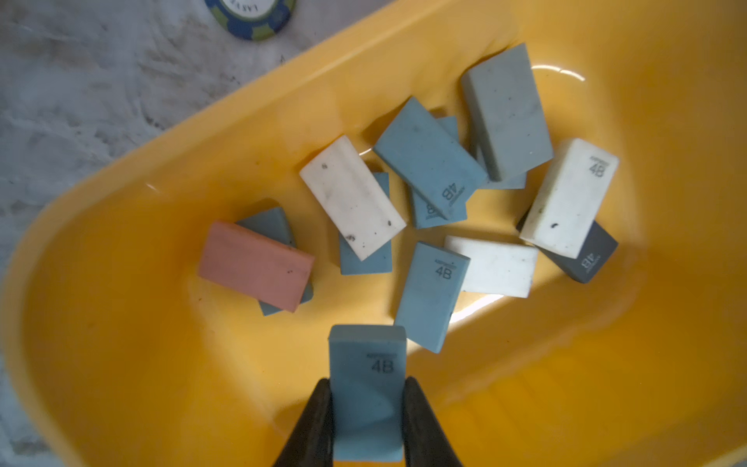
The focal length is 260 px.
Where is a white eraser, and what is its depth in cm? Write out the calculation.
Position in the image: (574, 187)
Opposite edges: (542, 185), (598, 210)
Size in pixels = √((598 − 542)² + (210 − 185)²) = 61 px
True size ≈ 2.7 cm
Distance = focal length × true size / size in pixels = 260 × 2.7 / 61 = 11.5 cm
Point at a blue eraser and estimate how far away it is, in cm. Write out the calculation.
Position in the image: (367, 347)
Opposite edges: (331, 392), (402, 393)
Size in pixels = √((402 − 331)² + (393 − 392)²) = 71 px
True size ≈ 2.3 cm
Distance = focal length × true size / size in pixels = 260 × 2.3 / 71 = 8.4 cm
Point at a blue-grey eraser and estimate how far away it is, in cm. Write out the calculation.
Position in the image: (429, 159)
Opposite edges: (392, 122), (468, 198)
Size in pixels = √((468 − 392)² + (198 − 122)²) = 107 px
True size ≈ 4.5 cm
Distance = focal length × true size / size in pixels = 260 × 4.5 / 107 = 10.9 cm
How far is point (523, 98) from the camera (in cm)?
11.2
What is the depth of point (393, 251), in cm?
13.5
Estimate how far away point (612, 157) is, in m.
0.119
